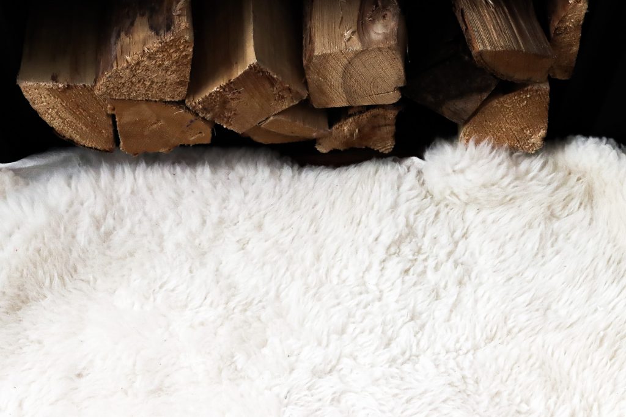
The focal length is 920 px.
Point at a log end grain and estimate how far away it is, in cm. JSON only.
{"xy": [246, 99], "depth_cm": 87.3}
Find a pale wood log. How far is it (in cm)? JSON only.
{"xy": [363, 130], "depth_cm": 94.2}
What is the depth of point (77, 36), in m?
0.898
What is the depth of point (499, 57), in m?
0.858
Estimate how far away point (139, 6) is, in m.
0.851
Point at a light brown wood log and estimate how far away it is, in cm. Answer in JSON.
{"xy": [158, 126], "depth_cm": 90.8}
